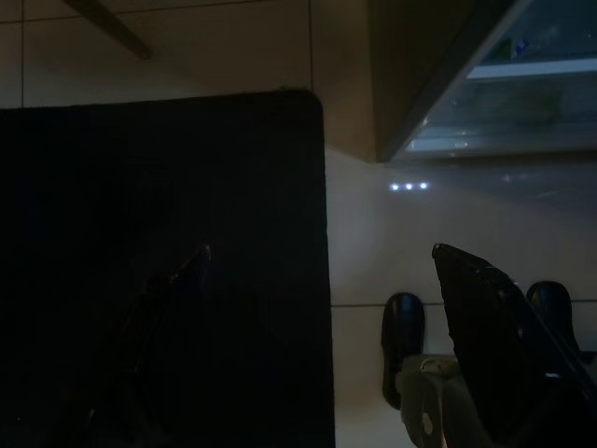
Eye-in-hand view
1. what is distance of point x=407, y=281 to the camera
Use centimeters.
Approximately 66.1 cm.
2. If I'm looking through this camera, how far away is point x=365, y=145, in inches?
Looks like 26.8 in.
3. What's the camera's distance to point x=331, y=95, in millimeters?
About 694 mm.
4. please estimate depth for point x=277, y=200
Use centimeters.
Roughly 68.2 cm.
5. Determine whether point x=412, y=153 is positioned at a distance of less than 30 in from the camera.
yes
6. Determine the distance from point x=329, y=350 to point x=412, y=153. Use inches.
They're about 14.5 in apart.
